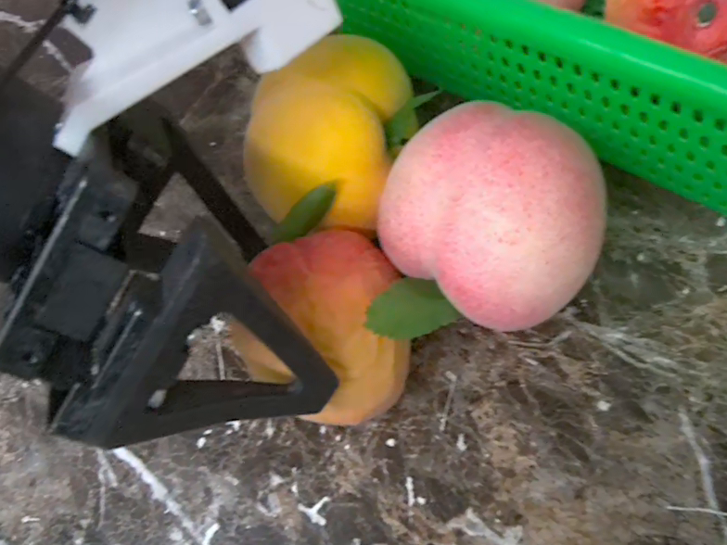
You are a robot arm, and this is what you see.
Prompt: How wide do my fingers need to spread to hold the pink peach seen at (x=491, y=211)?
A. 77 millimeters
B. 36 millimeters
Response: A. 77 millimeters

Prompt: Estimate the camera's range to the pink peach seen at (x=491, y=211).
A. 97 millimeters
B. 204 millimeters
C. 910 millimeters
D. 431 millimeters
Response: B. 204 millimeters

